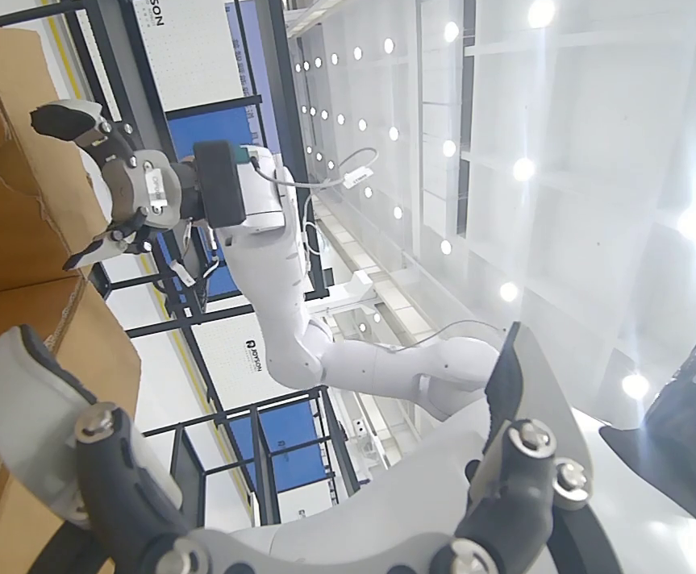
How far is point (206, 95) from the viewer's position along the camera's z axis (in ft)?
8.553

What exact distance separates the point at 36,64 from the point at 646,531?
2.395 feet

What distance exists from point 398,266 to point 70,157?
22.250 feet

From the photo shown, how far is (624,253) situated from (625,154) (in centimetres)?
104.5

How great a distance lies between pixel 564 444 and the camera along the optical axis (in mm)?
86

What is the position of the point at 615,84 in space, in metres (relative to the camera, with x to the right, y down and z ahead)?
(2.752, -2.085, 4.089)

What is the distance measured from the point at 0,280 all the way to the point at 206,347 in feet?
10.387

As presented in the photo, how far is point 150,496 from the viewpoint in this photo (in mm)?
70

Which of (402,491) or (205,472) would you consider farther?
(205,472)

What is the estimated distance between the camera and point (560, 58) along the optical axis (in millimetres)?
4455

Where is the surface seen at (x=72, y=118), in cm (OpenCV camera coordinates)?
(-21.8, -13.4, 29.2)

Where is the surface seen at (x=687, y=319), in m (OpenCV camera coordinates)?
(3.458, 0.327, 3.953)

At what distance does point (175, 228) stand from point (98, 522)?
36.5cm

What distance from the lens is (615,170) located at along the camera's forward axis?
14.025ft

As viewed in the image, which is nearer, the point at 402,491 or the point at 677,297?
the point at 402,491

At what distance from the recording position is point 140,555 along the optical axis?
0.201 ft

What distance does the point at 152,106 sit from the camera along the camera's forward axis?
3.333ft

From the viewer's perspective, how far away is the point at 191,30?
7.940 ft

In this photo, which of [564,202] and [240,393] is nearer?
[240,393]

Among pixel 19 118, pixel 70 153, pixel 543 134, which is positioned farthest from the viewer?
pixel 543 134

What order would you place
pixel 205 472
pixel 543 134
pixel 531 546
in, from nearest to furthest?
pixel 531 546 → pixel 205 472 → pixel 543 134

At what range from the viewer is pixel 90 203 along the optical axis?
0.431 meters
